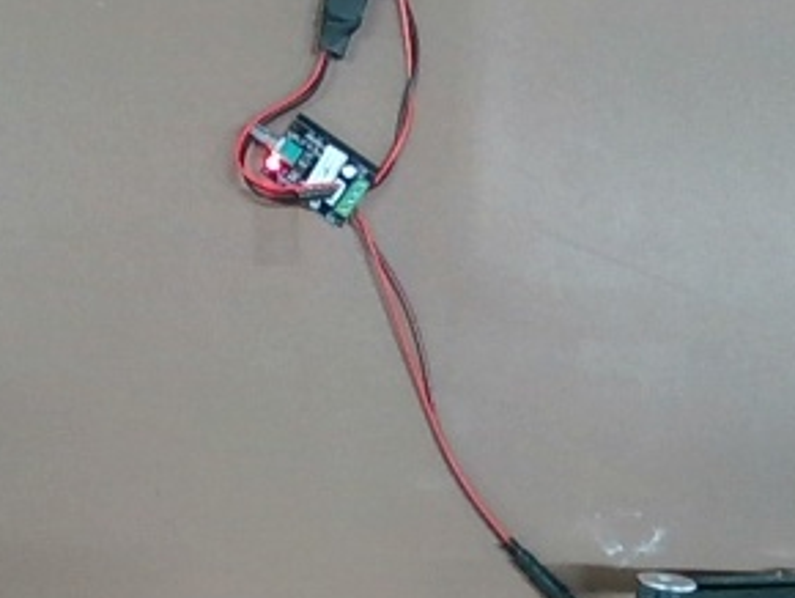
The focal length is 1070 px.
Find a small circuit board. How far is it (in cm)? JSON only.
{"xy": [308, 157], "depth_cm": 52.5}
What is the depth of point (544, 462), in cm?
56.6
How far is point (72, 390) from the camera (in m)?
0.543
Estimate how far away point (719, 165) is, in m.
0.548
